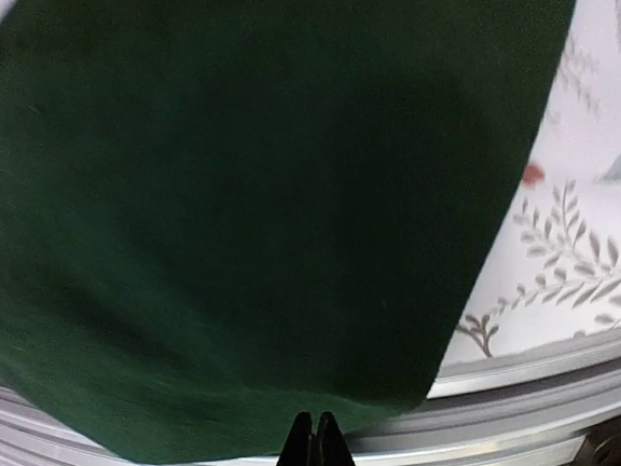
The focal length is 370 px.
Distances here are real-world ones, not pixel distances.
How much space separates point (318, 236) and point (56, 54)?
0.298 feet

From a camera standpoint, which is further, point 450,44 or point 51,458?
point 51,458

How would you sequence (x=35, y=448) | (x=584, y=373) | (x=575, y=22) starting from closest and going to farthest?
(x=575, y=22)
(x=584, y=373)
(x=35, y=448)

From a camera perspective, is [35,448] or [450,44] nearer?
[450,44]

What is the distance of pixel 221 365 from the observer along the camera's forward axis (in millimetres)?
111

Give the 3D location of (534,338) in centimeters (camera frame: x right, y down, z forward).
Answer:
(7.7, 3.6, 10.7)

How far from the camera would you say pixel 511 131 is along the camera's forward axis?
0.08 metres

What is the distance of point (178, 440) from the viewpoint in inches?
5.21

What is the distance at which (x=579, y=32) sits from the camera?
0.07 m

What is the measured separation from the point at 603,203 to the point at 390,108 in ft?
0.25

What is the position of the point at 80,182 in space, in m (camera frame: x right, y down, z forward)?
(-0.067, -0.015, 0.092)

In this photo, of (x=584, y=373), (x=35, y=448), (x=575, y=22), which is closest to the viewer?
(x=575, y=22)

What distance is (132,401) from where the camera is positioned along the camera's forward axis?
4.90 inches

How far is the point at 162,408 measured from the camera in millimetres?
124

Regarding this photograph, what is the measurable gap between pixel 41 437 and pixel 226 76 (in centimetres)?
24.3

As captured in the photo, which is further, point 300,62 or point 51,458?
point 51,458

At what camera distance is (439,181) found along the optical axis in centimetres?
8.7

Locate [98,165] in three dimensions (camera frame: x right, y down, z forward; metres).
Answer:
(-0.060, -0.019, 0.091)

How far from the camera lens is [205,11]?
7.5 centimetres

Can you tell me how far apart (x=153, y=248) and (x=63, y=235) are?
34 mm

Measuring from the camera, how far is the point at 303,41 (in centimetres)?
7.7

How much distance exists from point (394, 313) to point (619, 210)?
3.24 inches

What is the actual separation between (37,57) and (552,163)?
150mm
